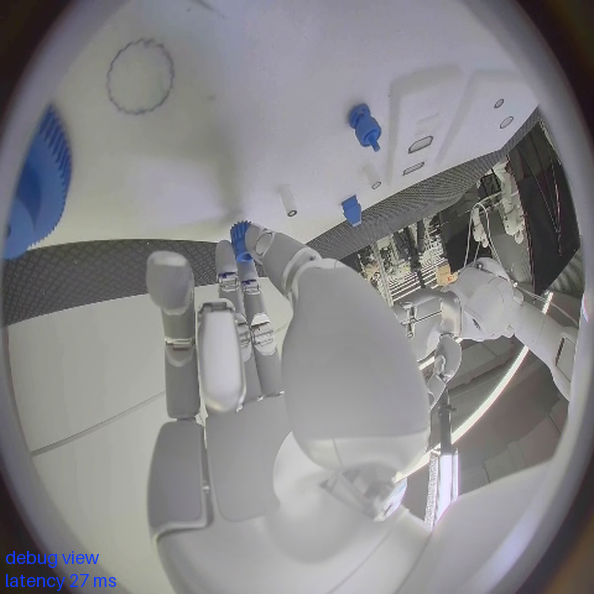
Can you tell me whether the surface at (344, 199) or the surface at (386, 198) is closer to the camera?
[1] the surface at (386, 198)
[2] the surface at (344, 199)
2
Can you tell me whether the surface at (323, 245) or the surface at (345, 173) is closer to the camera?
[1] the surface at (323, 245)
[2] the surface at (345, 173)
2
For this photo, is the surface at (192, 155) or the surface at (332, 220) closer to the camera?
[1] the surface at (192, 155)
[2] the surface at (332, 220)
1
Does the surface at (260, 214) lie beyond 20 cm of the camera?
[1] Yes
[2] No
2
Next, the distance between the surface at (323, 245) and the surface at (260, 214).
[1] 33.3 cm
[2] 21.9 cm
2
